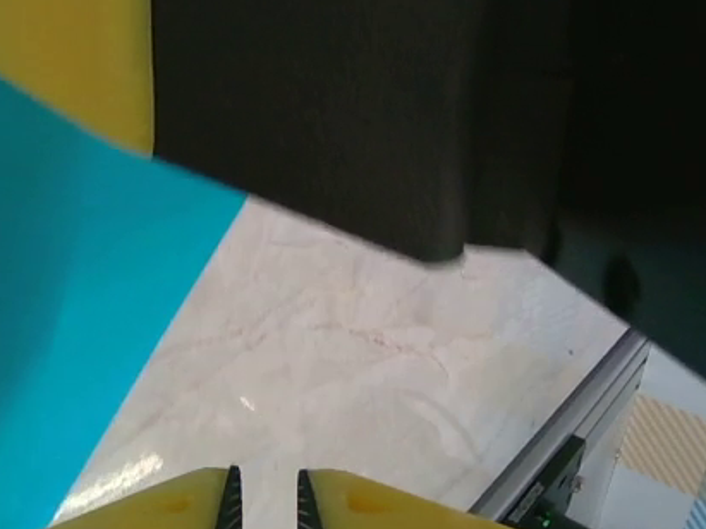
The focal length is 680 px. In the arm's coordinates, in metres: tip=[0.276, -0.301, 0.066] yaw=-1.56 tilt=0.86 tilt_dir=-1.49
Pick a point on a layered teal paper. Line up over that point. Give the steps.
Layered teal paper: at (16, 258)
Spot straight below the gripper: (65, 376)
Offset right in the picture ≈ -0.006 m
Offset up in the picture ≈ 0.026 m
Picture right, in the arm's axes = (cos(yaw), sin(yaw)) = (cos(-1.56), sin(-1.56)) = (0.011, -1.000)
Picture up, in the arm's axes = (-sin(yaw), cos(yaw)) = (1.000, 0.011)
Move = offset right * picture right + offset up * picture up = -0.006 * (0.011, -1.000) + 0.026 * (1.000, 0.011) = (0.026, 0.006) m
New position = tip + move = (0.276, -0.301) + (0.026, 0.006) = (0.302, -0.295) m
Length of the move = sqrt(0.026^2 + 0.006^2) = 0.027 m
Lined up already (within 0.02 m)? 0.027 >= 0.02, so no
